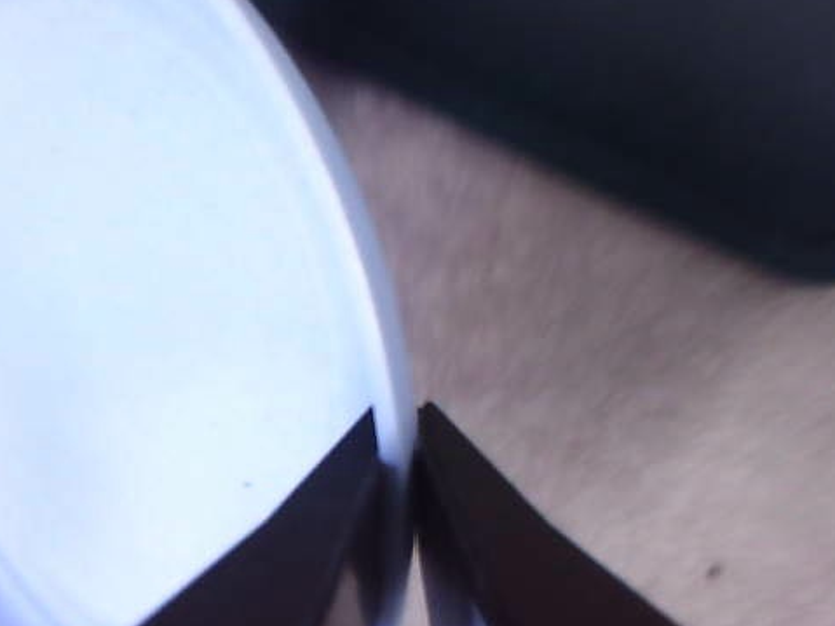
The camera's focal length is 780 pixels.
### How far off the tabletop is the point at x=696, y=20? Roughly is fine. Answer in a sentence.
The point at x=696, y=20 is 0cm above the tabletop.

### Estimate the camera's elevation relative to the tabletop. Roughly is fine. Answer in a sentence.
The camera is 29cm above the tabletop.

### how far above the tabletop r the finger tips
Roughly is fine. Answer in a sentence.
The fingertips are 17cm off the tabletop.

